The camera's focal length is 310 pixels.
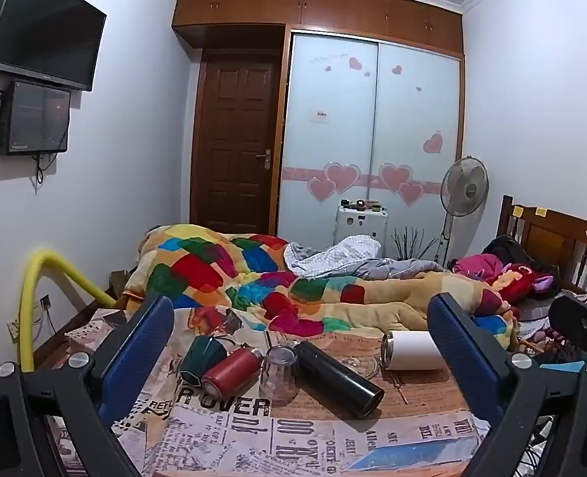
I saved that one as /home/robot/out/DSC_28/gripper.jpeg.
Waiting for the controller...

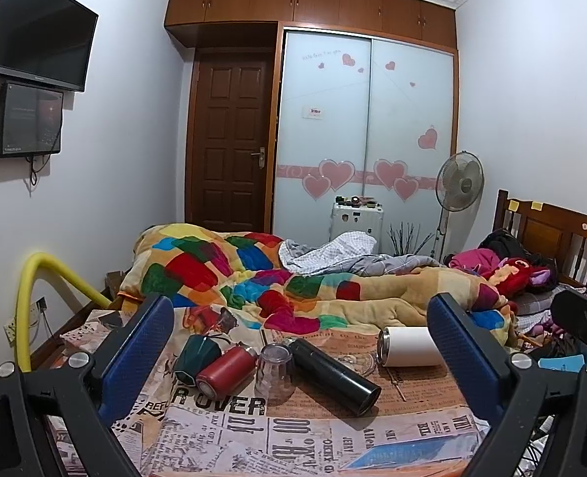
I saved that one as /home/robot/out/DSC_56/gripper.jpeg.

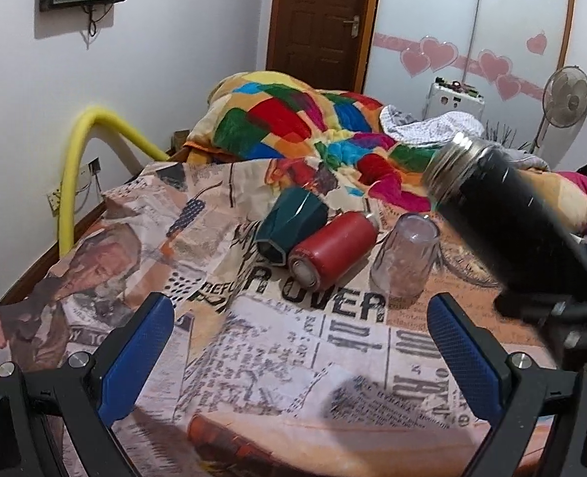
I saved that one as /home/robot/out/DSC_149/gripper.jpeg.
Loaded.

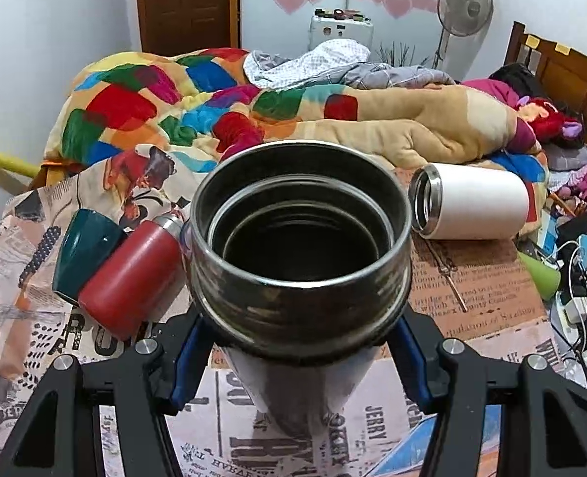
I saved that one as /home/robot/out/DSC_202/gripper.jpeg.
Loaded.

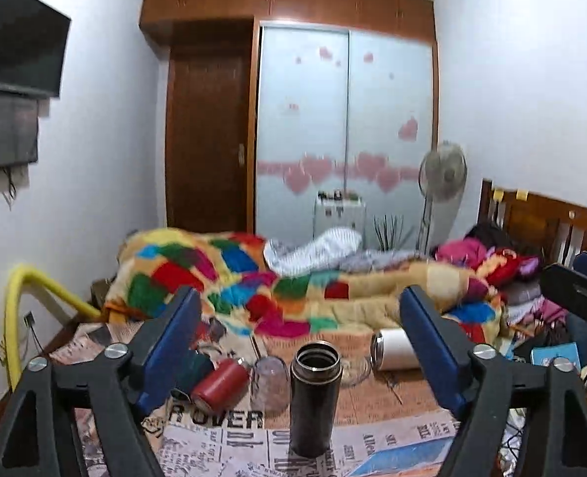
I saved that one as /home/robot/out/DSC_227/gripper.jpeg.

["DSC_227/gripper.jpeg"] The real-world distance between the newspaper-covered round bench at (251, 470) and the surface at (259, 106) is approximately 90.8 inches.
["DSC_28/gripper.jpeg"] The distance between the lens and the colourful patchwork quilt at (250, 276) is 46.5 inches.
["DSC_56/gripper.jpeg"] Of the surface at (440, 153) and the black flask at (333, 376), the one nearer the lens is the black flask at (333, 376).
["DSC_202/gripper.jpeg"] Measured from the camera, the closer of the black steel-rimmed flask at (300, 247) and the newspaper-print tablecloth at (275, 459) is the black steel-rimmed flask.
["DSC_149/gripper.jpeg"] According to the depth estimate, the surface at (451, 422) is 9.1 inches from the camera.
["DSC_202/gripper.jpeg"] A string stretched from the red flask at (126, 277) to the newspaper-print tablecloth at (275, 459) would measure 7.6 inches.
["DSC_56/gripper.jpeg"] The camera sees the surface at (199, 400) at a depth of 18.5 inches.
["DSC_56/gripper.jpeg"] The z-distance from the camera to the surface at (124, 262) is 78.5 inches.
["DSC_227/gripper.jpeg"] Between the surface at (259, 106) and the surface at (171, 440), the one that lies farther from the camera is the surface at (259, 106).
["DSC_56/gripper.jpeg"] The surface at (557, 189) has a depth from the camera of 44.6 inches.
